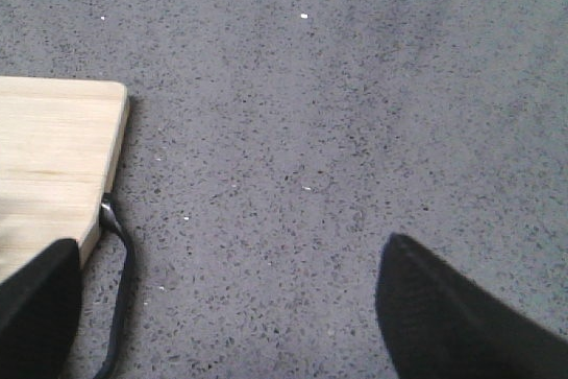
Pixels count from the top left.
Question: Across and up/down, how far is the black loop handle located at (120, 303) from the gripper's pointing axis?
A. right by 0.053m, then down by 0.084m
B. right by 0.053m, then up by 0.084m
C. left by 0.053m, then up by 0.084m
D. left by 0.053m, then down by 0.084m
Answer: D. left by 0.053m, then down by 0.084m

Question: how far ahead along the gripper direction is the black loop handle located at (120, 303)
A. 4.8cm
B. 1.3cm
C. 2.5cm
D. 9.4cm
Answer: D. 9.4cm

